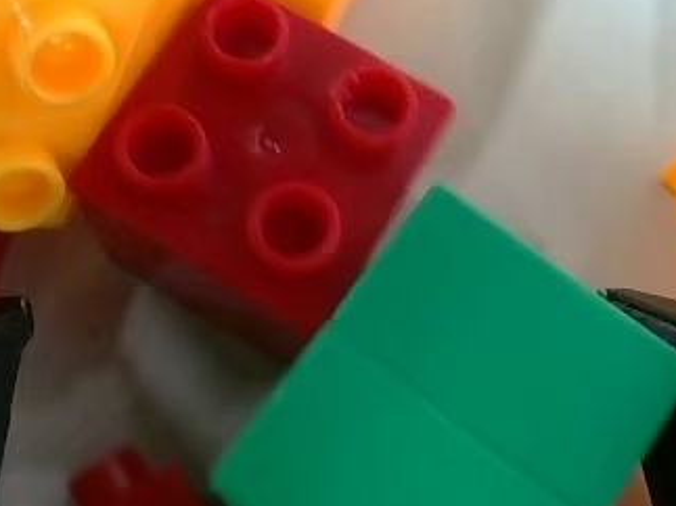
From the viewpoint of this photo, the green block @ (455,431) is 8.2 cm away.
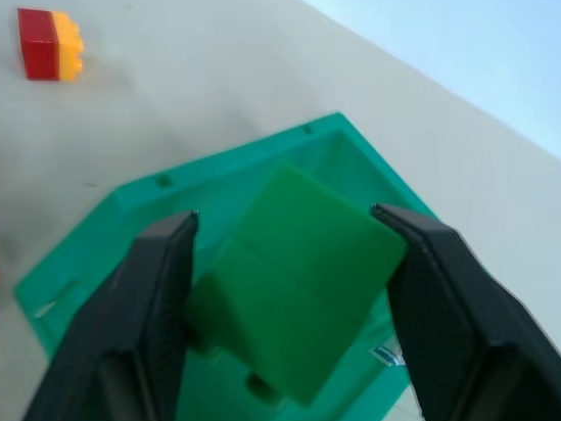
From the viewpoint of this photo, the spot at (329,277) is 8.3 cm away.
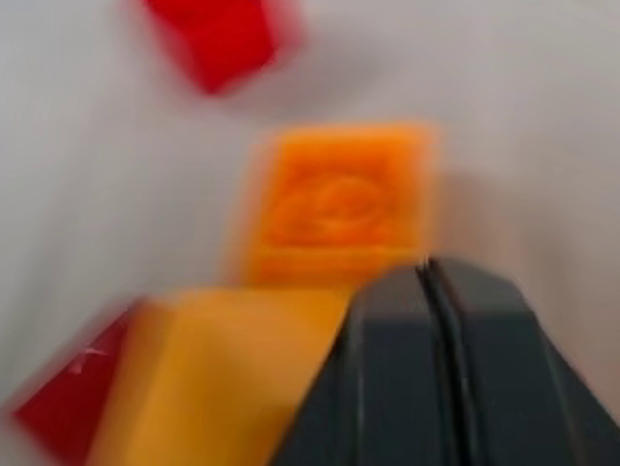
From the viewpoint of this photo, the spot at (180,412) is 10.4 cm away.
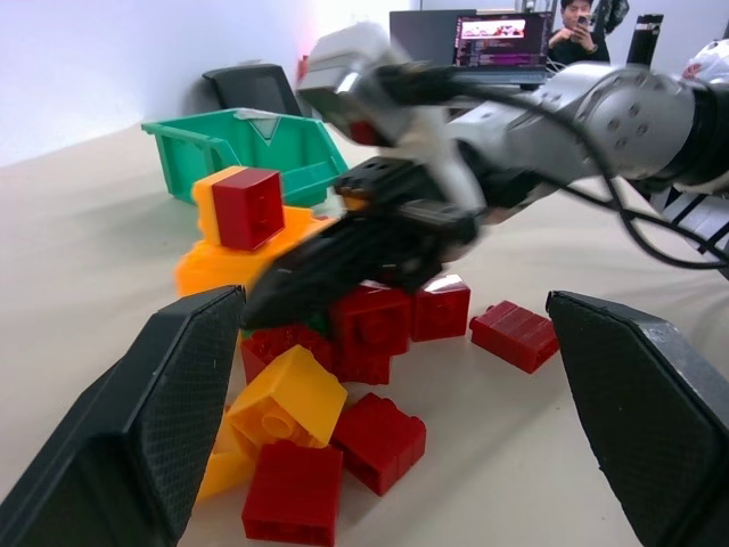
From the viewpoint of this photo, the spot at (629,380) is 7.2 cm away.
